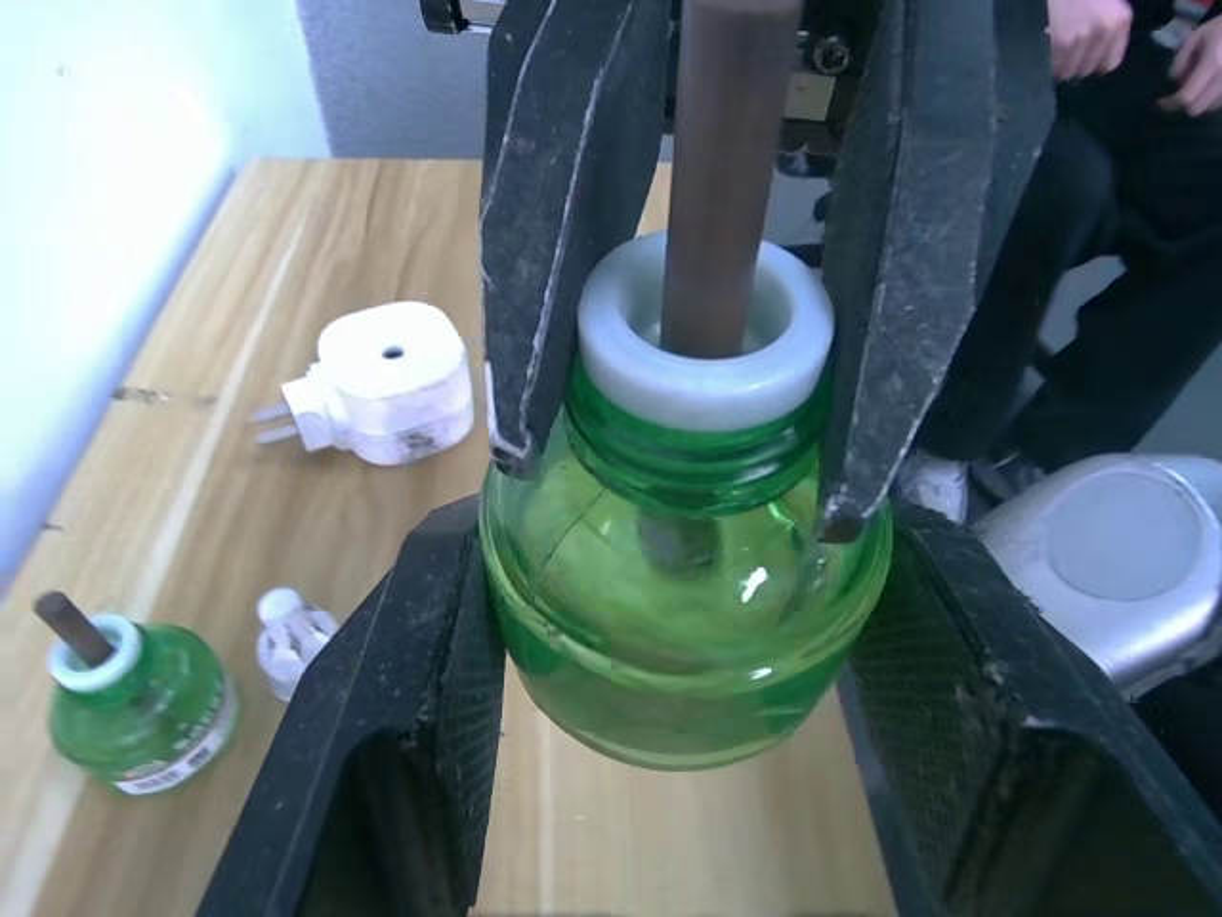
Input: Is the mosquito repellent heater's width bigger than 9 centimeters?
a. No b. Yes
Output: a
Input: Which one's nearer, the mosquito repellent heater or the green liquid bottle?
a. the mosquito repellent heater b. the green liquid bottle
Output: b
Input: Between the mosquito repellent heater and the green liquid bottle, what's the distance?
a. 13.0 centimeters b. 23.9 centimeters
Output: b
